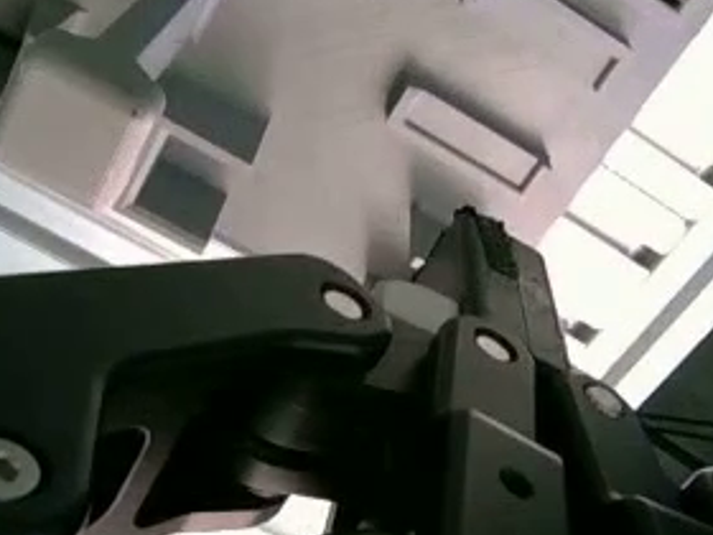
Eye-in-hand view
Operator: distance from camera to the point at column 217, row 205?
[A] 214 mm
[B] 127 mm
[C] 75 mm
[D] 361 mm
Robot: [D]
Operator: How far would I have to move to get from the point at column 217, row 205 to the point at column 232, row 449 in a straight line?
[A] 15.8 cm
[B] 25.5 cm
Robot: [B]
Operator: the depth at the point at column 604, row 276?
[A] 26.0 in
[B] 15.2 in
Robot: [B]
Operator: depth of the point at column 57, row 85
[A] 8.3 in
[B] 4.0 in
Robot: [A]
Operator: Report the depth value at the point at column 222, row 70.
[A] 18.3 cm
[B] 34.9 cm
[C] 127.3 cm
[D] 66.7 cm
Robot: [B]
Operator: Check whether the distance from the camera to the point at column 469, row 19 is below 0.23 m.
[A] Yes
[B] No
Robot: [B]
